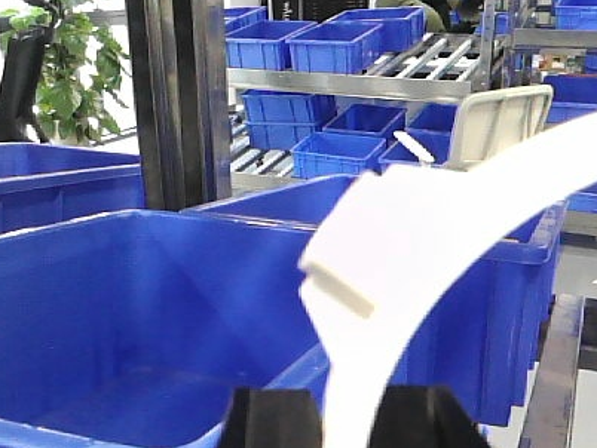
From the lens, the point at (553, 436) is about 23.6 in away.
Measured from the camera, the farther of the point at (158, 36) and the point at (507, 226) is the point at (158, 36).
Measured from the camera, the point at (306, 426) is 4.1 in away.
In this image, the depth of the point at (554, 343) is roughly 31.7 in.
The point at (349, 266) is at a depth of 4.3 in.
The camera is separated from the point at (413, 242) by 4.1 in.
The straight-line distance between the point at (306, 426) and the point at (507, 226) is 1.6 in.
